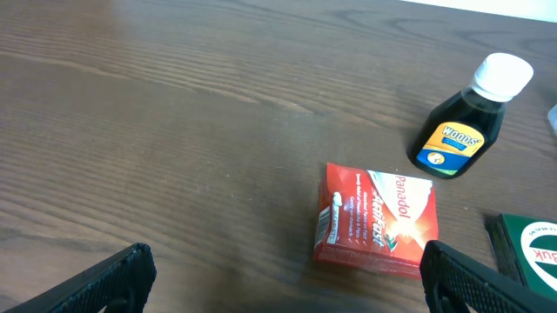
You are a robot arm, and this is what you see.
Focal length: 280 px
Question: Please state where the bottle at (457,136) is relative to the camera as three numbers (x, y, z) in centimeters, using axes x right, y down, z forward.
Answer: (14.1, -1.7, 22.3)

